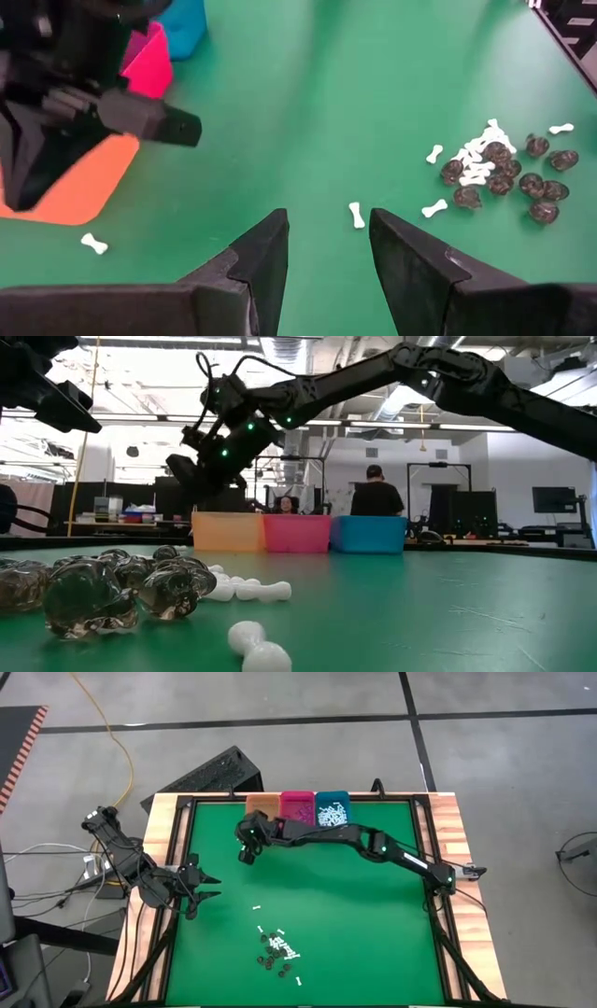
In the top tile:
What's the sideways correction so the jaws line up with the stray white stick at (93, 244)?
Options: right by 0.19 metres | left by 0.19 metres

left by 0.19 metres

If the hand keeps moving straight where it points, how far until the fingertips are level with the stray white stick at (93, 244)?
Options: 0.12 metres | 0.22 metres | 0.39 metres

0.12 metres

